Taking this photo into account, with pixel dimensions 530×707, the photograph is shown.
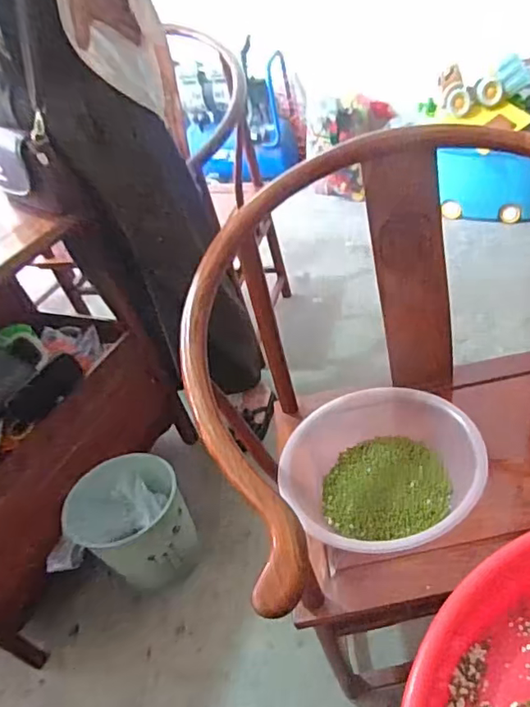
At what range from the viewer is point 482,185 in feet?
6.93

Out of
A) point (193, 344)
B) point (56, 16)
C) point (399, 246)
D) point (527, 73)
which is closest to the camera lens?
point (193, 344)

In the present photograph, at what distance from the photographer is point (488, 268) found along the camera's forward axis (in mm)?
1887

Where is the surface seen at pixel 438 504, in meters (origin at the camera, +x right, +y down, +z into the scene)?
(0.270, 0.234, 0.764)

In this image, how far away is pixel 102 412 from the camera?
1294 millimetres

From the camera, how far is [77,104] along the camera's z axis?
1.06 m

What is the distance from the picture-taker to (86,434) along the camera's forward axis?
1.27 m

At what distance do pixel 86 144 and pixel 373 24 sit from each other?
67.31 inches

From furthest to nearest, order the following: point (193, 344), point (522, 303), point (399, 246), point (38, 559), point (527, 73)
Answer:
point (527, 73), point (522, 303), point (38, 559), point (399, 246), point (193, 344)

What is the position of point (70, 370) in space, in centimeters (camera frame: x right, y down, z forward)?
(-38.5, 5.9, 126.5)

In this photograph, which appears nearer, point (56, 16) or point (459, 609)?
point (459, 609)

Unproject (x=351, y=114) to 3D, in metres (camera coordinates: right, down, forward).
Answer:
(0.390, -0.914, 2.343)

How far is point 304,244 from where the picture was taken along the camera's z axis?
235.4 centimetres

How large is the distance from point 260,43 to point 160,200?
1523mm

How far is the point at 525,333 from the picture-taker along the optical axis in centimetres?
163.0

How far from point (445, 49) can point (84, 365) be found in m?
1.91

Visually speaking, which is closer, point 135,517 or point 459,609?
point 459,609

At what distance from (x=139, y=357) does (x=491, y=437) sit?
820 millimetres

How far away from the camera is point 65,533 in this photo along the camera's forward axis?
1104 millimetres

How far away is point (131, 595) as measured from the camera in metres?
1.20

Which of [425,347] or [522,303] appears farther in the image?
[522,303]

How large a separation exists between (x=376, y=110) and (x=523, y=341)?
1.30m

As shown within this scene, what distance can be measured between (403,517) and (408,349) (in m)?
0.32
